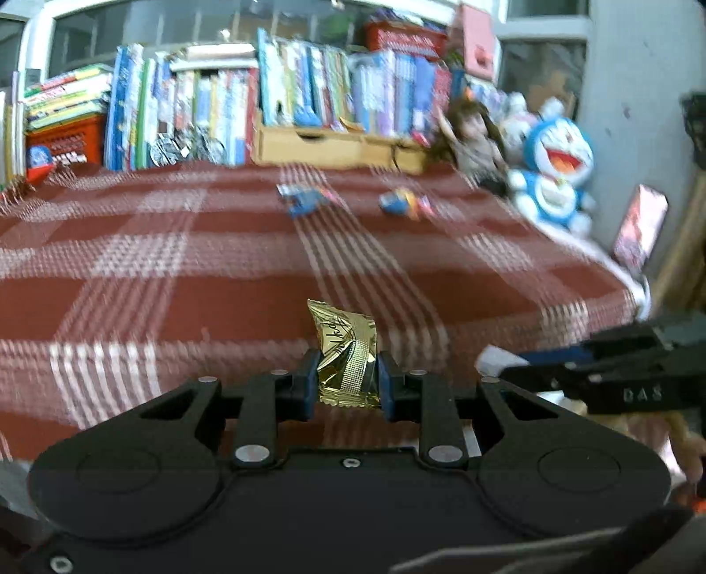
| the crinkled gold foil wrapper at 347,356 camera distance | 137 millimetres. |
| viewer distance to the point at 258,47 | 600 millimetres. |
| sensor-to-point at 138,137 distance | 576 millimetres. |
